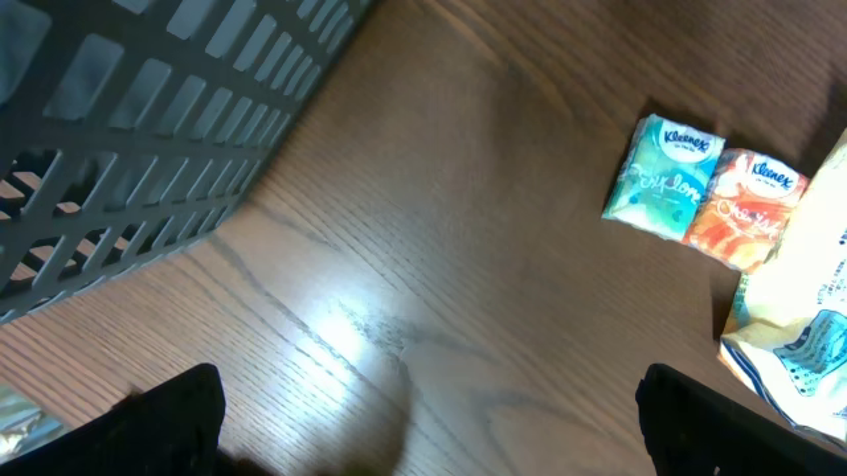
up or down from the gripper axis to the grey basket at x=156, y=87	up
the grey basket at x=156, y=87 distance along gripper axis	3.5 inches
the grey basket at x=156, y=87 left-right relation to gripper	left
